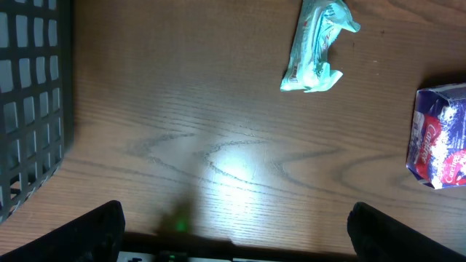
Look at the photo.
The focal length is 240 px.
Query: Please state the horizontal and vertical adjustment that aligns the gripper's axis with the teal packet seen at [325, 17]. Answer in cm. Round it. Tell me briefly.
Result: It's 10 centimetres to the right and 7 centimetres up.
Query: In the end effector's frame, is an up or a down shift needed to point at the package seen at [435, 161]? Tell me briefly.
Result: You'd move down.
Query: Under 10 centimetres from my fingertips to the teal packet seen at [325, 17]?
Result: no
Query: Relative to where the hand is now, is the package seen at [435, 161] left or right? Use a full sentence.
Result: Relative to the gripper, the package seen at [435, 161] is on the right.
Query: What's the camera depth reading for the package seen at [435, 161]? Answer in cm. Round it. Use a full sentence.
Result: The camera sees the package seen at [435, 161] at a depth of 30 centimetres.
